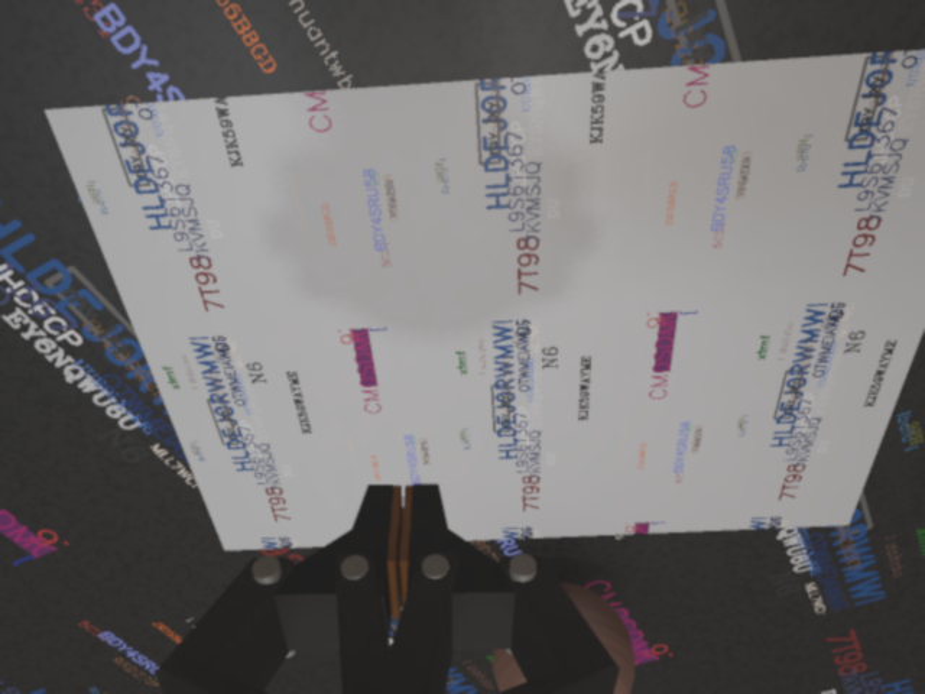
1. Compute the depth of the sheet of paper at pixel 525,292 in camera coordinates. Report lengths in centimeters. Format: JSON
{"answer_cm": 24.6}
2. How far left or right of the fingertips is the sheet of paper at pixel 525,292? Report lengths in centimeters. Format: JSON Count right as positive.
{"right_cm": 3.6}
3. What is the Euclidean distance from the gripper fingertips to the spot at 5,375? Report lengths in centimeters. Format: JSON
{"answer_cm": 21.4}
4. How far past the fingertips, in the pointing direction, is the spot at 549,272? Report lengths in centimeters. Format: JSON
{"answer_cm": 11.7}
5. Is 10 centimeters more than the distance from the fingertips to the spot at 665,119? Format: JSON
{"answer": false}
